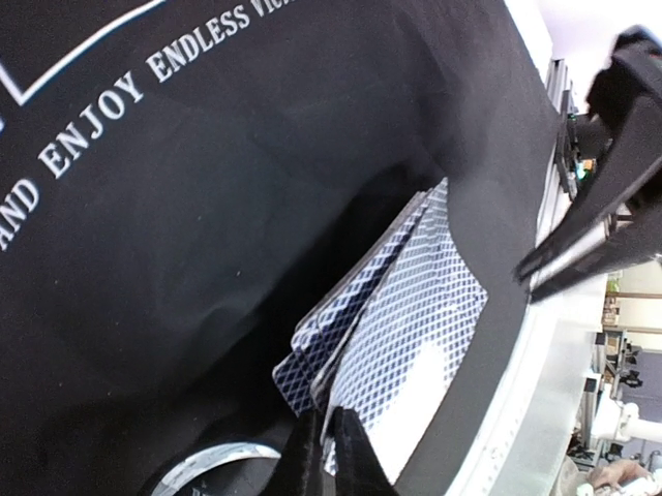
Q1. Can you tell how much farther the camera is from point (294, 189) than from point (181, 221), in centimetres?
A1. 2.4

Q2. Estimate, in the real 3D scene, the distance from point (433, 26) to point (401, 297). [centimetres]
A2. 15.9

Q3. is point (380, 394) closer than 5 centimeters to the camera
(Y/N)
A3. N

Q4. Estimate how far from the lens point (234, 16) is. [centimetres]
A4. 9.5

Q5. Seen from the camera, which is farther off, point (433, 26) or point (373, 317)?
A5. point (433, 26)

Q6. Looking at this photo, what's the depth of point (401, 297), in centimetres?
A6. 11.6

